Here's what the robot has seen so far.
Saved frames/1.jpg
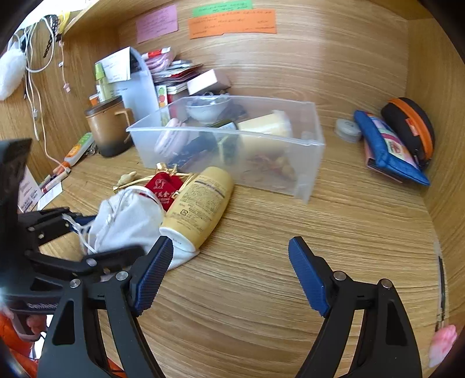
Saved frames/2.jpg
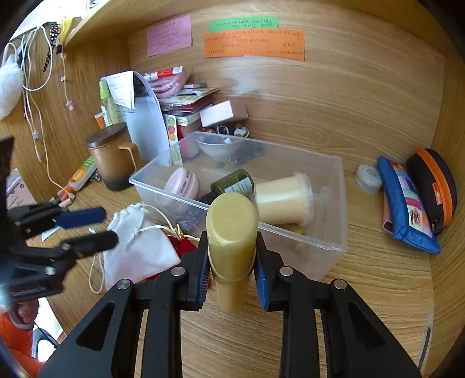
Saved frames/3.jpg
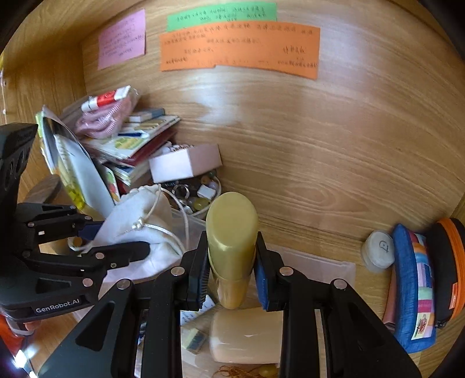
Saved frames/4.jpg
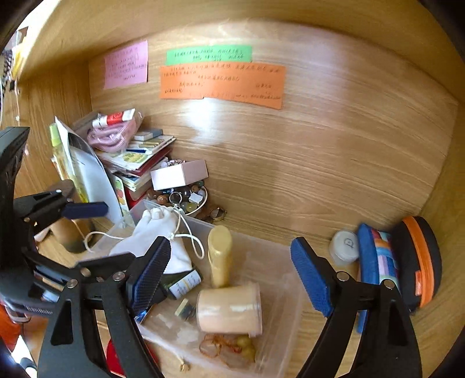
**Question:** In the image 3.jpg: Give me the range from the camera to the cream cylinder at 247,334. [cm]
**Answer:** approx. 10.6 centimetres

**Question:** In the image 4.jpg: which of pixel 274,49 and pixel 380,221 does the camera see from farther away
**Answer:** pixel 380,221

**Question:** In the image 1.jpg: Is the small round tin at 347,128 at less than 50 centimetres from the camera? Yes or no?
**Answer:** yes

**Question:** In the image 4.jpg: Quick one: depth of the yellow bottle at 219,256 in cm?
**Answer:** approx. 16.3 centimetres

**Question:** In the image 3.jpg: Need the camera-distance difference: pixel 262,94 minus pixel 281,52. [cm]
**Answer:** approx. 4.1 centimetres

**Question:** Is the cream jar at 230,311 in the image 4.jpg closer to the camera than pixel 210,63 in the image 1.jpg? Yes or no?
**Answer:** yes

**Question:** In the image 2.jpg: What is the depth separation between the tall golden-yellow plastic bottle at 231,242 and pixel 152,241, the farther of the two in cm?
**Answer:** approx. 10.0 centimetres

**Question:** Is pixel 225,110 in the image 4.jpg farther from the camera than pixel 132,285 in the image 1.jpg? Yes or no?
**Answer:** yes

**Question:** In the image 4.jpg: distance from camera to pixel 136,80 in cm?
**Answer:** approx. 26.3 centimetres

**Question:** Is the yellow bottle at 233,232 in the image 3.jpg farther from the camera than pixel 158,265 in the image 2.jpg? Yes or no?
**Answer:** no

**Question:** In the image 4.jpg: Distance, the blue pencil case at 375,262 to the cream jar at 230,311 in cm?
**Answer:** approx. 21.8 centimetres

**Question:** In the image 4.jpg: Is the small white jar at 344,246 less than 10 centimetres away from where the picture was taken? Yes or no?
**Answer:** no

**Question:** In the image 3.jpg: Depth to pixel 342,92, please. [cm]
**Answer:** approx. 14.2 centimetres

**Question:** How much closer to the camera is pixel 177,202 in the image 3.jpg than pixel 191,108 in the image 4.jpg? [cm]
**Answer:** 5.2 centimetres

